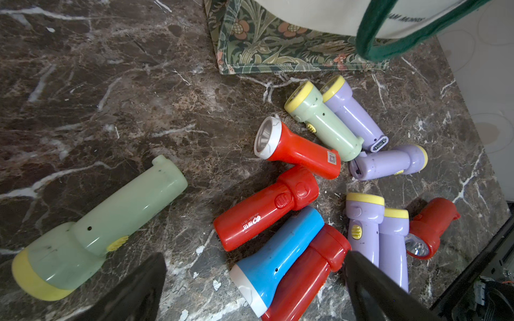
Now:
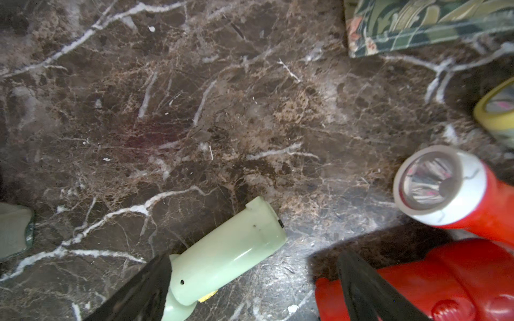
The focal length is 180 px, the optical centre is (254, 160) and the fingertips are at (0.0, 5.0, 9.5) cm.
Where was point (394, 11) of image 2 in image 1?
[239, 52]
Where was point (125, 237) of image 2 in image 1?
out of view
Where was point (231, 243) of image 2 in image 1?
[142, 191]
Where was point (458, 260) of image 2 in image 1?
[286, 176]
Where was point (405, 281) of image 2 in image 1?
[264, 194]
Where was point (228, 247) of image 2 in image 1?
[139, 196]
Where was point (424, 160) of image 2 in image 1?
[264, 127]
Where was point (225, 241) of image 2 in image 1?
[137, 189]
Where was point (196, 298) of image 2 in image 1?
[105, 245]
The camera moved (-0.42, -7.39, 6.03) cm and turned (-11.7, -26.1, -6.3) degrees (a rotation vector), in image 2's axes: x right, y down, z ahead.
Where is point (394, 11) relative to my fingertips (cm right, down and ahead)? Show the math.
In image 1: (239, 52)
Lens distortion: small, but non-square pixels can throw off triangulation
Estimated depth ≈ 12.9 cm
Right of the camera ≈ 10.0 cm
Down from the camera ≈ -10.1 cm
Offset = (right, down, depth) - fingertips = (10.0, -10.1, 12.9) - (0.0, 5.0, 9.5) = (10.0, -15.1, 3.4) cm
Between the fingers? no
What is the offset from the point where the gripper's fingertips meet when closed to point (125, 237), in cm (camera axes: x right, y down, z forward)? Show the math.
In image 1: out of view, so can't triangulate
Estimated depth ≈ 17.1 cm
Right of the camera ≈ -12.2 cm
Down from the camera ≈ 6.9 cm
Offset = (right, down, depth) - fingertips = (-12.2, 6.9, 17.1) - (0.0, 5.0, 9.5) = (-12.2, 1.9, 7.6) cm
Between the fingers? no
